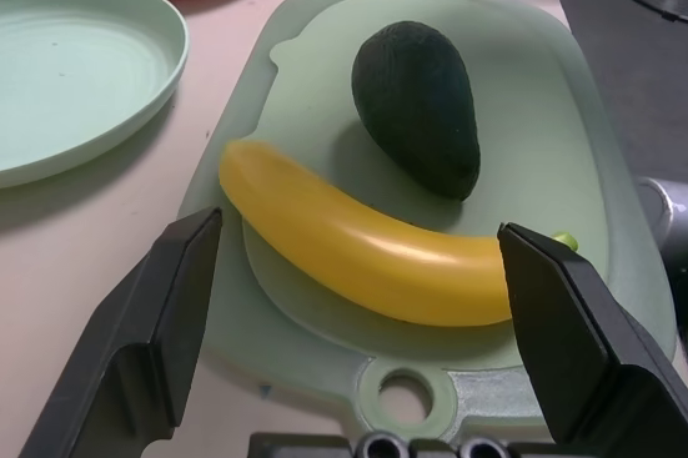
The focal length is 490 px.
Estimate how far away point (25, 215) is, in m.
0.236
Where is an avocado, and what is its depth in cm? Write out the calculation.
Position in the image: (412, 95)
Opposite edges: (397, 22), (433, 192)
Size in the image = √((433 − 397)² + (192 − 22)²) = 174 px
Real size ≈ 8.6 cm
Depth = focal length × real size ÷ size in the image = 490 × 8.6 ÷ 174 = 24.2 cm
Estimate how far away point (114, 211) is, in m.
0.238
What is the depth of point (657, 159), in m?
1.386
